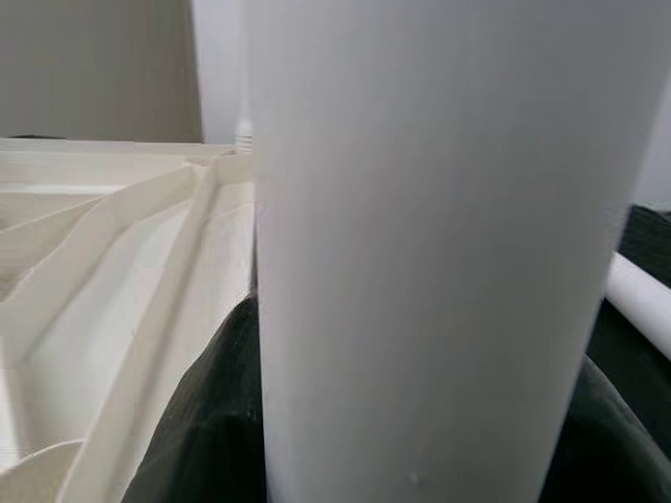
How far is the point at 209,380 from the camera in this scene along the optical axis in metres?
0.063

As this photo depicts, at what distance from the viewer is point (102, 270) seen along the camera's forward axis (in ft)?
1.041

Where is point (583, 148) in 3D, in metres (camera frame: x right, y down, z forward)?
(0.028, -0.011, 0.048)

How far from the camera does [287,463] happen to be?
5.7 centimetres

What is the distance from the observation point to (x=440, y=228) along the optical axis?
0.156ft

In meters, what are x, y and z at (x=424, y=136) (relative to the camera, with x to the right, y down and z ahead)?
(0.009, -0.011, 0.044)

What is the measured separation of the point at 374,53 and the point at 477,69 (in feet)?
0.034

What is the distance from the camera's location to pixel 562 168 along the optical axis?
4.7cm

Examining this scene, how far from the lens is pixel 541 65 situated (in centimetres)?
4.2

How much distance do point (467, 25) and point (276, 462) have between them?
0.188 ft

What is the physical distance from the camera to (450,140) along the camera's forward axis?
4.4cm

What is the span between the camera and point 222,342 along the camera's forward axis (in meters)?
0.070
